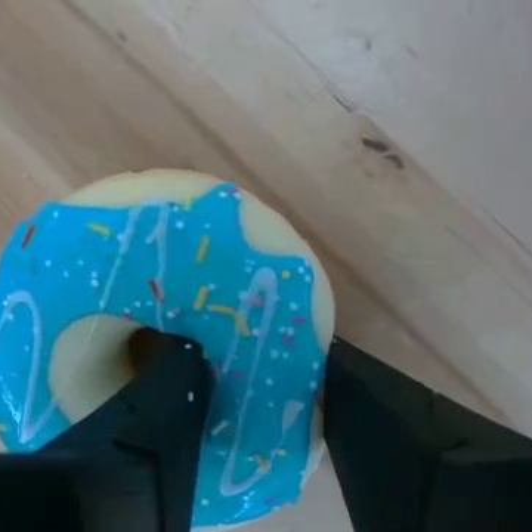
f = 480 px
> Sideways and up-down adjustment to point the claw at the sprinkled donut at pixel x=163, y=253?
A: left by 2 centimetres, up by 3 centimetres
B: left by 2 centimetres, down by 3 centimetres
A
